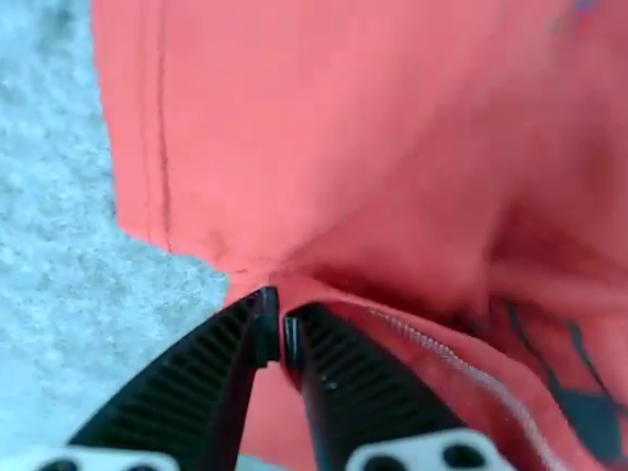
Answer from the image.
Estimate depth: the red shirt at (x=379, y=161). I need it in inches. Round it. 6
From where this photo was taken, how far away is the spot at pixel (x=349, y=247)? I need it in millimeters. 161
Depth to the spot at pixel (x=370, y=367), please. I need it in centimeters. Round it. 10
